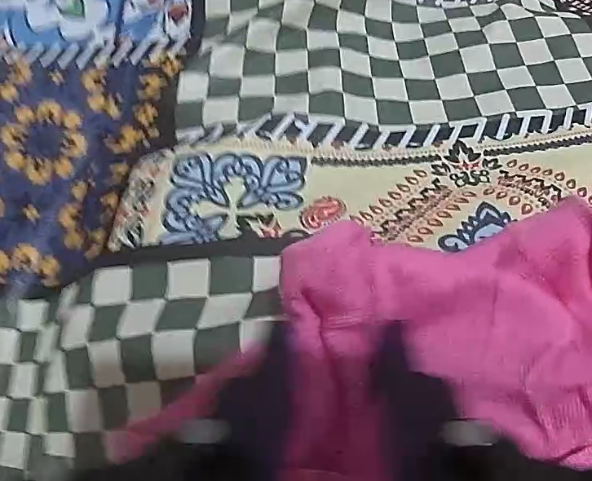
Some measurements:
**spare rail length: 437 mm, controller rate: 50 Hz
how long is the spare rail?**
The spare rail is 437 mm long.

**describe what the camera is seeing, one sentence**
A dark, blurry gripper is over a pink piece of fabric lying on a patchwork-style cloth with checkered, floral and ornate patterns.

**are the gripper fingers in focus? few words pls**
No, they're blurry

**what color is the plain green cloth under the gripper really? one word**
Pink

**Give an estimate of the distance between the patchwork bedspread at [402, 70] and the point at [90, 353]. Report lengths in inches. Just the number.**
7.0

